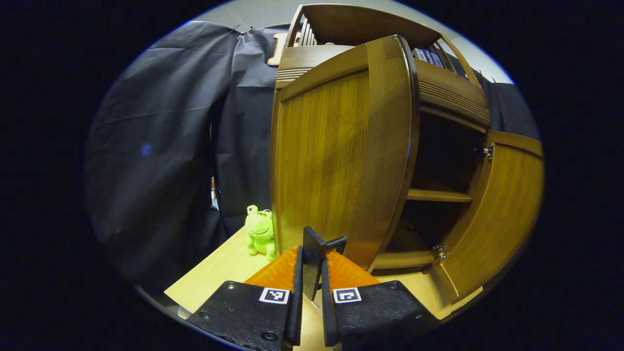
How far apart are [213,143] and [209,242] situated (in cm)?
57.1

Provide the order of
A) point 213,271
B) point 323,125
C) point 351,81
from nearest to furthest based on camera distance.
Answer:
point 351,81 < point 323,125 < point 213,271

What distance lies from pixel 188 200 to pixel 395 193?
0.72 m

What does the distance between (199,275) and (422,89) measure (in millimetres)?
795

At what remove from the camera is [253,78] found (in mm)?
607

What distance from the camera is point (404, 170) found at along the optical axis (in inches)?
3.73

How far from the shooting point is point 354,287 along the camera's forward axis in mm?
68

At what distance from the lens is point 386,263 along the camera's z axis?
360mm

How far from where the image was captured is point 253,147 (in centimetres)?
72.2

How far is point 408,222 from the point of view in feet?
1.98

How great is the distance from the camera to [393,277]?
36.3 cm

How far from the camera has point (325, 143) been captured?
0.17 m

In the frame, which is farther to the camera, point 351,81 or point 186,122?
point 186,122

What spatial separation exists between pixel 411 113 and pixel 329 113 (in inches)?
3.70

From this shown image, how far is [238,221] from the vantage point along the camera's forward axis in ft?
2.45

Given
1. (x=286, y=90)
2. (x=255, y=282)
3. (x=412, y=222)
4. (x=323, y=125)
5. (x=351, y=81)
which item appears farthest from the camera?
(x=412, y=222)

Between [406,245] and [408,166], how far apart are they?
534 millimetres

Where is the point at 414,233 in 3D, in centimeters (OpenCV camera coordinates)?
(43.0, 26.8, 50.8)

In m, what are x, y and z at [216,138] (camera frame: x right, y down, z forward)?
(-0.436, -0.200, 0.605)

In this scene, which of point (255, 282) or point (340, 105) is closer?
point (255, 282)

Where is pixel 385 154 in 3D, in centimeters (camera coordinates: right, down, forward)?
(5.3, -1.9, 10.3)

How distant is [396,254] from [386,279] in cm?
10.1
